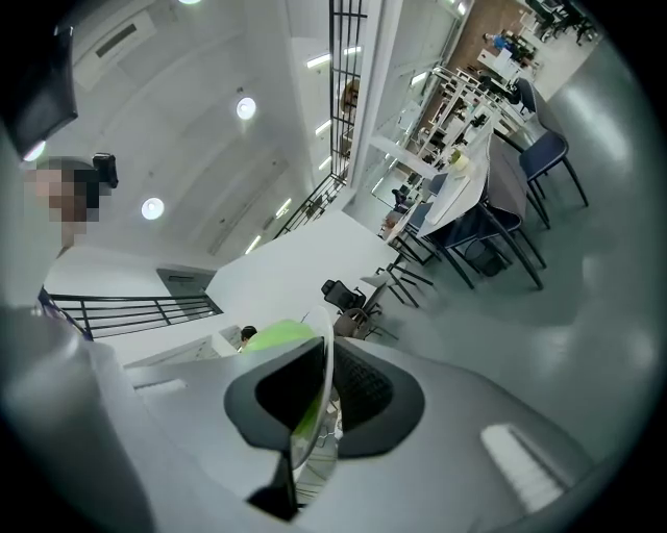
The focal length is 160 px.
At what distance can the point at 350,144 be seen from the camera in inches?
168.54

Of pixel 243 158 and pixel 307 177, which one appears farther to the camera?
pixel 307 177

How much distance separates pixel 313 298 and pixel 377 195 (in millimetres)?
4594

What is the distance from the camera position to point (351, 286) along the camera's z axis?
354.4cm

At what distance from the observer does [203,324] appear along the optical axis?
299.3 cm

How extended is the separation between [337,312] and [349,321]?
111.4 centimetres

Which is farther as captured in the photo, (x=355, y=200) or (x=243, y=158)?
(x=355, y=200)

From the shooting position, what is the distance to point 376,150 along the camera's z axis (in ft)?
14.20

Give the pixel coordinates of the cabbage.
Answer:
(273, 336)

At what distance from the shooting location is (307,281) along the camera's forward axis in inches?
144.65

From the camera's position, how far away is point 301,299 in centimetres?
358.3

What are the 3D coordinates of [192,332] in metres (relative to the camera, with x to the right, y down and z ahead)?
(-2.941, 1.481, 2.597)

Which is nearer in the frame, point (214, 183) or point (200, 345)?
point (200, 345)

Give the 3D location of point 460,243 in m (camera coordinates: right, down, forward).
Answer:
(1.026, -0.162, 1.037)

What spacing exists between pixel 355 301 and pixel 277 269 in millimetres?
2053

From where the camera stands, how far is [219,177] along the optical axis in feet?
12.12

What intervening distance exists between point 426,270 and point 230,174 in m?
5.51

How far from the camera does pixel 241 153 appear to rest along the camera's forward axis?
3651mm
